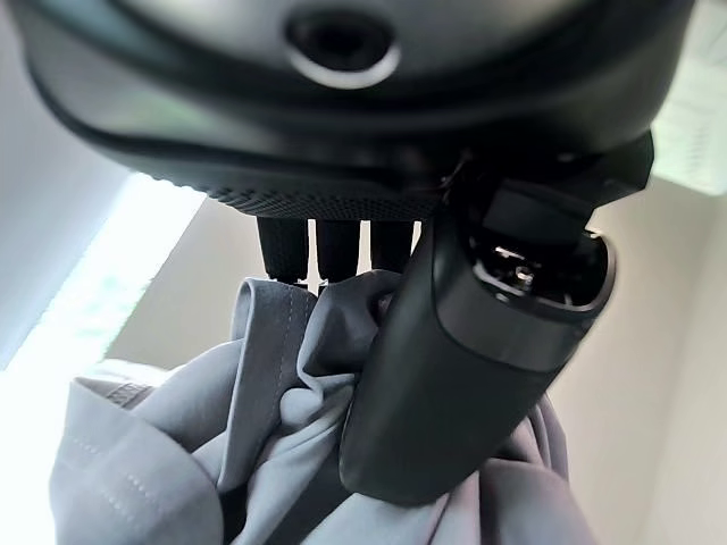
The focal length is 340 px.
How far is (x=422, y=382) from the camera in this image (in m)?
0.07

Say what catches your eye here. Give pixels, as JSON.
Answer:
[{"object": "grey cloth", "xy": [283, 420]}]

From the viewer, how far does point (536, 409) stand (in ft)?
0.43

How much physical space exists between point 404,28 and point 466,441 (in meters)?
0.08

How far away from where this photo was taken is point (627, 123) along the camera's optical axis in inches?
2.27

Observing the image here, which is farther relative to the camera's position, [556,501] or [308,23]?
[556,501]

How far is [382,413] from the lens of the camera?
82 mm

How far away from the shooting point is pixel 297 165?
63 millimetres

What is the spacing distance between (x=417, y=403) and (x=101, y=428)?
115 mm

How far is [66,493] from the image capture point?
0.364 ft

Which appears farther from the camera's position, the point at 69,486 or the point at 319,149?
the point at 69,486

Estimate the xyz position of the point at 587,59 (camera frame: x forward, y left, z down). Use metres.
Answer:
(0.043, -0.026, -0.029)

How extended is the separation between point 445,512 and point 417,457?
0.87 inches

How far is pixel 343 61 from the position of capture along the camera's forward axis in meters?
0.05

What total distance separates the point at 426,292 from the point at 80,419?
0.442 feet

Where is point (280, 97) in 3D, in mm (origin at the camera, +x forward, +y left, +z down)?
(52, 15, -29)

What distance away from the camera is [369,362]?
0.289ft
